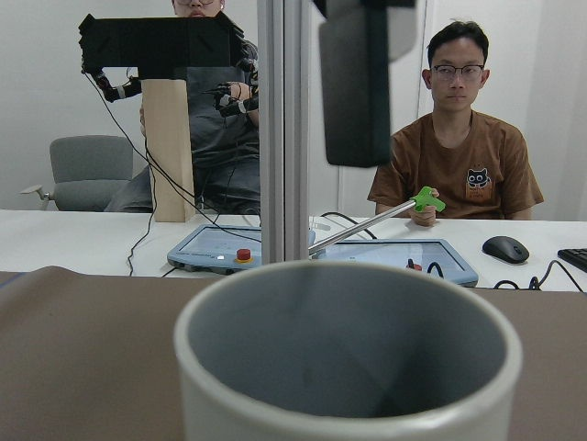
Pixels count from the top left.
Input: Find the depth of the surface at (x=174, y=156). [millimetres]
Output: Approximately 1192 mm.
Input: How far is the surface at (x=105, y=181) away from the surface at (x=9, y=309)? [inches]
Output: Straight line: 80.3 in.
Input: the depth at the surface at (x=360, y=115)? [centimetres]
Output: The camera is 18.4 cm from the surface at (x=360, y=115).
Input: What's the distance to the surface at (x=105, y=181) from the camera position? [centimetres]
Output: The surface at (x=105, y=181) sits about 240.4 cm away.
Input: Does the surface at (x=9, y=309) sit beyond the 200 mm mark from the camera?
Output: yep
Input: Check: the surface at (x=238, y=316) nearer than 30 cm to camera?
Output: yep
